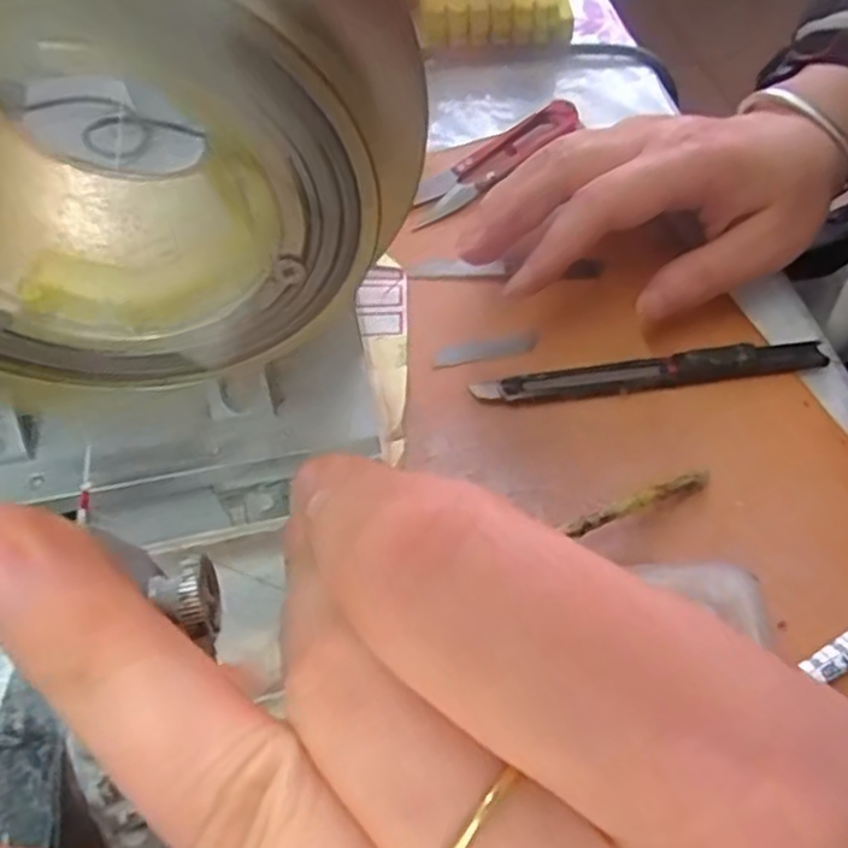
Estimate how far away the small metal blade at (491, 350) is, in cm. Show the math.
Edge pixels: (433, 358), (536, 341)
Real span parallel to the image plane: about 4.2 cm
Apparent span = sqrt((536 - 433)^2 + (358 - 341)^2) = 104 px
Focal length: about 760 px
Distance = focal length * real span / apparent span = 760 * 4.2 / 104 = 30.7 cm
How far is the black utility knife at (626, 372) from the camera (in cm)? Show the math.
Edge pixels: (473, 397), (821, 349)
Real span parallel to the image plane: about 13.4 cm
Apparent span = sqrt((821 - 473)^2 + (397 - 349)^2) = 351 px
Distance = focal length * real span / apparent span = 760 * 13.4 / 351 = 29.0 cm
